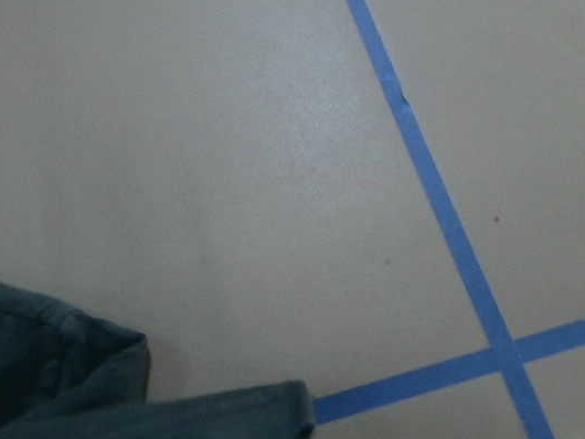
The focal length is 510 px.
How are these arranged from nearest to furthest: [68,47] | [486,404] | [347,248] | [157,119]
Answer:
[486,404] < [347,248] < [157,119] < [68,47]

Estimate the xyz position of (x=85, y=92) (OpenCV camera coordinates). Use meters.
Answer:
(-0.115, -0.071, 0.278)

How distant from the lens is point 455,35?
0.279 meters

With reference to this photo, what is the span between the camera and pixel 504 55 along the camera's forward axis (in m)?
0.273

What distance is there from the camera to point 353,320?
22.8 cm

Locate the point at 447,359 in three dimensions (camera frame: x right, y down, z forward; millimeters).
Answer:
(66, 59, 221)

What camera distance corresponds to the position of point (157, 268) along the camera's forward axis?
0.791ft

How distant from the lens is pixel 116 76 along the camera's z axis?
28.1 cm

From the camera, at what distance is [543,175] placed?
9.76 inches

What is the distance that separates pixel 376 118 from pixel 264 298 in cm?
10.9

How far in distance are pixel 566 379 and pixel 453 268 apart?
63mm

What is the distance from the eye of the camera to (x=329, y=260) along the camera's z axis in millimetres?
238

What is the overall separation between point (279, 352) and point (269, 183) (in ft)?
0.267

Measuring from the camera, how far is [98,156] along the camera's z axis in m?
0.264

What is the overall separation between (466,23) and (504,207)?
110 millimetres

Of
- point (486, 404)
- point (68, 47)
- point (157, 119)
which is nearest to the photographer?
point (486, 404)

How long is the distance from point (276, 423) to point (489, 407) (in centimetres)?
8.7

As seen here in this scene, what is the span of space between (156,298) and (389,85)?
16.0 cm

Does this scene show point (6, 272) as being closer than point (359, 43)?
Yes

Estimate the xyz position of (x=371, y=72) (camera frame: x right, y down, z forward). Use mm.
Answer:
(42, -79, 273)

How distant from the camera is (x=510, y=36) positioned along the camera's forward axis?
277mm

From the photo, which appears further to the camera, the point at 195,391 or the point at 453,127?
the point at 453,127
